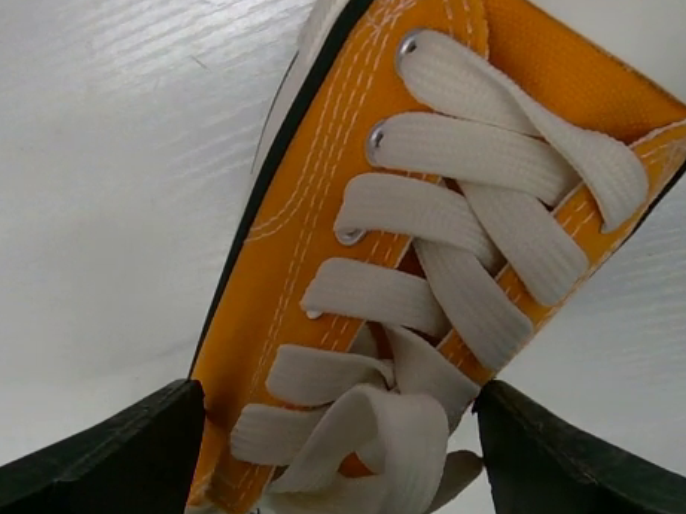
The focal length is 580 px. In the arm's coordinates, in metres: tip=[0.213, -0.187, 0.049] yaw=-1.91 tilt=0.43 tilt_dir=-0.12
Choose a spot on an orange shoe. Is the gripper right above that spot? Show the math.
Orange shoe: at (481, 122)
Going straight down, the gripper lands at: (338, 389)
Offset right in the image ≈ 0.029 m
Offset up in the image ≈ 0.068 m
Image right, in the arm's axes = (cos(yaw), sin(yaw)) = (cos(-1.91), sin(-1.91)) = (-0.333, -0.943)
Image up, in the arm's axes = (-sin(yaw), cos(yaw)) = (0.943, -0.333)
Move = offset right × image right + offset up × image up = 0.029 × (-0.333, -0.943) + 0.068 × (0.943, -0.333) = (0.054, -0.050) m
Goal = tip + move = (0.213, -0.187) + (0.054, -0.050) = (0.267, -0.237) m
Distance to move = √(0.054² + (-0.050)²) = 0.074 m
Lined up (within 0.02 m)? 0.074 ≥ 0.02, so no
